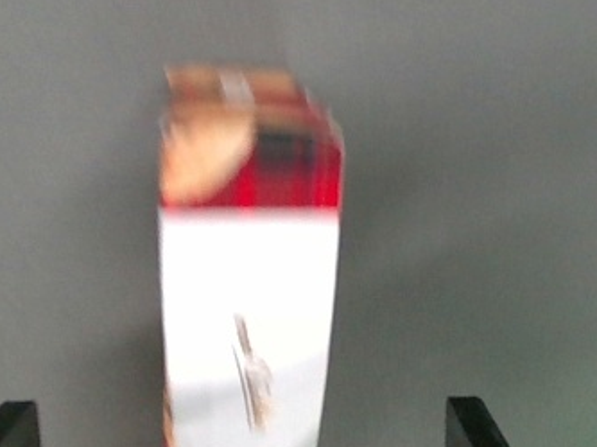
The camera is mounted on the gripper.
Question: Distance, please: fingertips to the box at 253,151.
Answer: Roughly 2.4 inches.

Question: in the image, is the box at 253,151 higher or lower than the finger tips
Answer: Higher.

